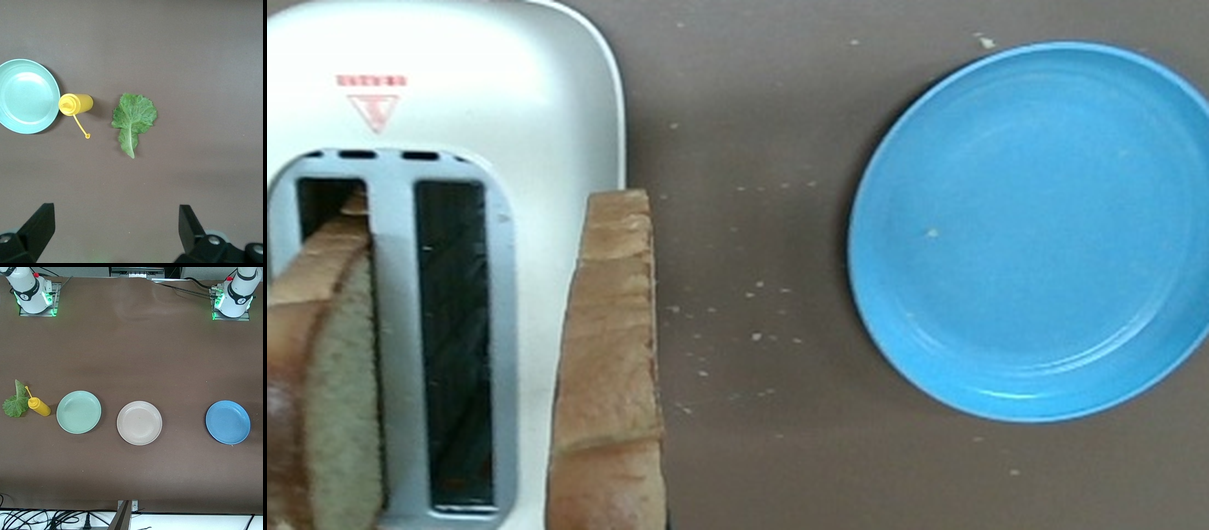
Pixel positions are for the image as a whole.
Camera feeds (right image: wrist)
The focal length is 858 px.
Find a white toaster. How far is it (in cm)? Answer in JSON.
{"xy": [431, 107], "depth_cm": 28.3}
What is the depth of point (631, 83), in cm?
44.0
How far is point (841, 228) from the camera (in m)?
0.46
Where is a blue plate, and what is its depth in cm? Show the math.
Position in the image: (1053, 230)
Endpoints: (1048, 43), (1048, 420)
Size in the image = 420 - 43 = 377 px
Physical size: about 19.7 cm
Depth = focal length * physical size / size in the image = 858 * 19.7 / 377 = 44.8 cm
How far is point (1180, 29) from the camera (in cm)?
42.7
